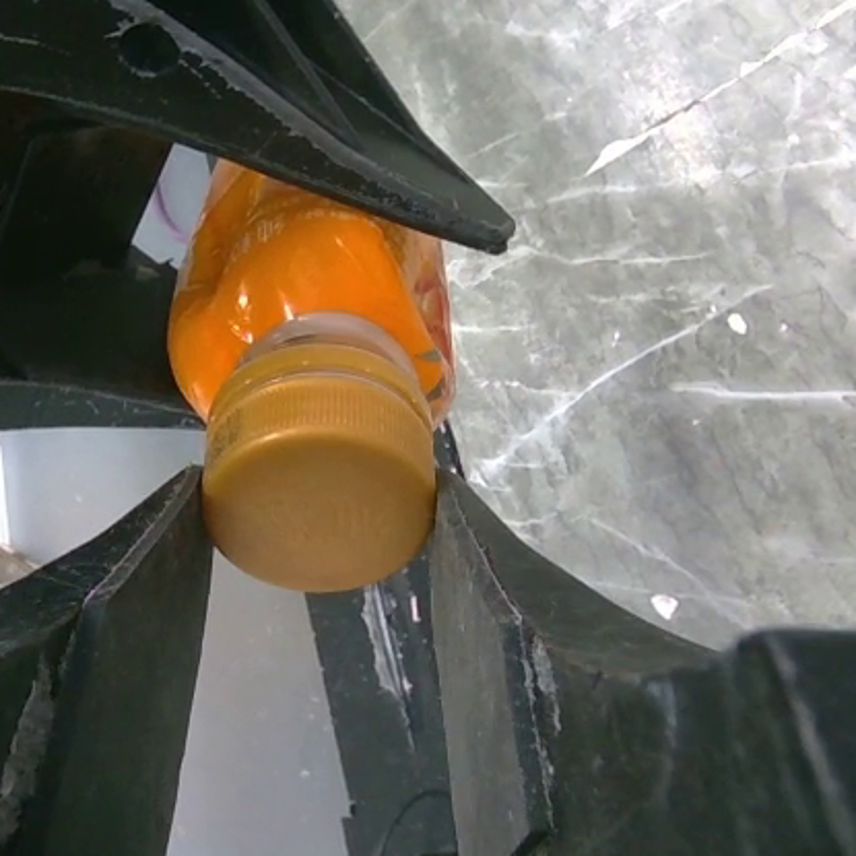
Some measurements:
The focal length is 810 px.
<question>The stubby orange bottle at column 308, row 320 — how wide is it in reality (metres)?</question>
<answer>0.057 m.</answer>
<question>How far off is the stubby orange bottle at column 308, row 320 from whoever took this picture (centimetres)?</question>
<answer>14.5 cm.</answer>
